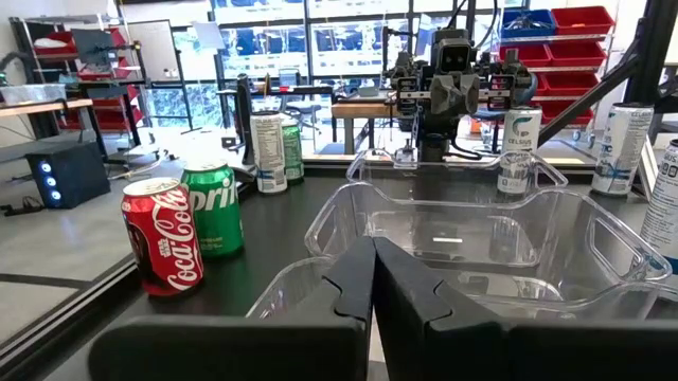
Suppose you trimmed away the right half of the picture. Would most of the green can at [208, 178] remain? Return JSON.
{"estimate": "yes"}

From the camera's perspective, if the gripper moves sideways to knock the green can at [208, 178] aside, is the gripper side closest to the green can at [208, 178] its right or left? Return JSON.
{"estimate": "left"}

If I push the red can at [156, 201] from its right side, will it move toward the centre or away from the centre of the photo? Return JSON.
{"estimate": "away from the centre"}

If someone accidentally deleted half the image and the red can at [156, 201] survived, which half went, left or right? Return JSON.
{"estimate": "right"}

